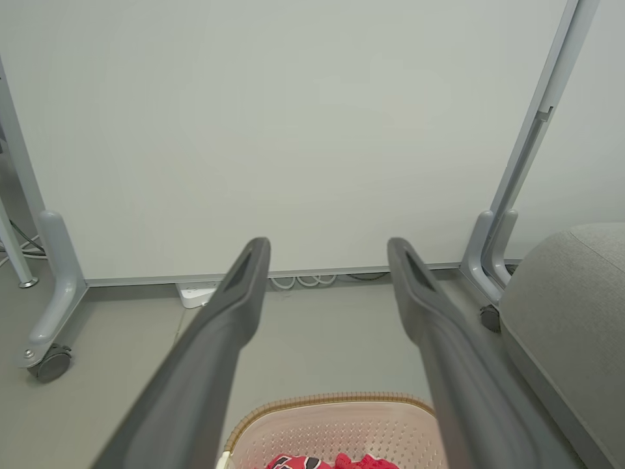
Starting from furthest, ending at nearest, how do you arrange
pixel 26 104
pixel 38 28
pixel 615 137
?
pixel 615 137
pixel 26 104
pixel 38 28

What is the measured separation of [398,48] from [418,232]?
0.41 m

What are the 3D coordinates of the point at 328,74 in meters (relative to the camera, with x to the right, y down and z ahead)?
(0.028, -0.283, 0.551)

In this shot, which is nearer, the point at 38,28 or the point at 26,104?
the point at 38,28

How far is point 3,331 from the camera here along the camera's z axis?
67.0cm

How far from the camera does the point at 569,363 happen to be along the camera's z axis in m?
0.46

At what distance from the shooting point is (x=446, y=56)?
1.835 ft

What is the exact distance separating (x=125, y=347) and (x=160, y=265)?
173 mm

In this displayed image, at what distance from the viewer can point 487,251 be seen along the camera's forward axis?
0.85m

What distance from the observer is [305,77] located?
55.0 cm

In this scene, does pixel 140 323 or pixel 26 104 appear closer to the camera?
pixel 26 104

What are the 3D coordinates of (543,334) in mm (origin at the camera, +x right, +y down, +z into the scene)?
(394, 172, 511)

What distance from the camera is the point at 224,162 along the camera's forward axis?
610 mm

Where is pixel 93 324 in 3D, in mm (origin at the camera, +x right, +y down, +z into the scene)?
(-463, 190, 704)

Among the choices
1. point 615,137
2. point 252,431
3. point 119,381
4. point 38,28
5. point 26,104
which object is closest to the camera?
point 252,431

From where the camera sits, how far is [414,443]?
440 millimetres

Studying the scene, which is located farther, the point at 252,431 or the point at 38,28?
the point at 38,28

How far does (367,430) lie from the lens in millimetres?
459

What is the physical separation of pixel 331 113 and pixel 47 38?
450mm

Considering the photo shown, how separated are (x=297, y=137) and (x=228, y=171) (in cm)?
14.7

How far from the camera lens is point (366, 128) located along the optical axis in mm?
613

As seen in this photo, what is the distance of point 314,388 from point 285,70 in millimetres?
578

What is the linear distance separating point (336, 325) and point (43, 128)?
66.4cm
